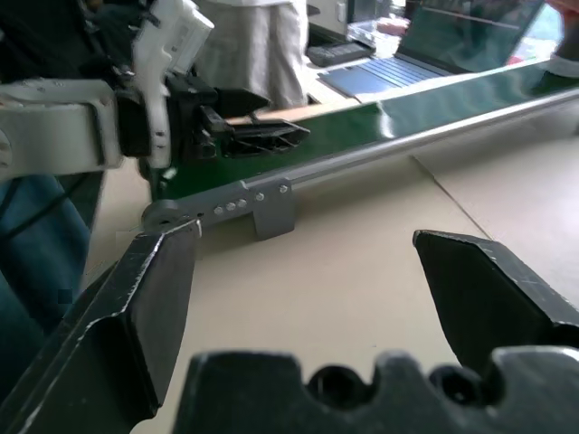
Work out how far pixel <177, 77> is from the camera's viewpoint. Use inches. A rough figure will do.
11 inches
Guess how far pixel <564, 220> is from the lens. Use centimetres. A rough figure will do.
32 centimetres
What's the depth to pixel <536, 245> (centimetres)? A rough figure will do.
30 centimetres
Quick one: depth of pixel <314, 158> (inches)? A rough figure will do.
13 inches
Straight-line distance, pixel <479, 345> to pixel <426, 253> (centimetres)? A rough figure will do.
3 centimetres
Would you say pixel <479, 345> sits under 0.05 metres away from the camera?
No
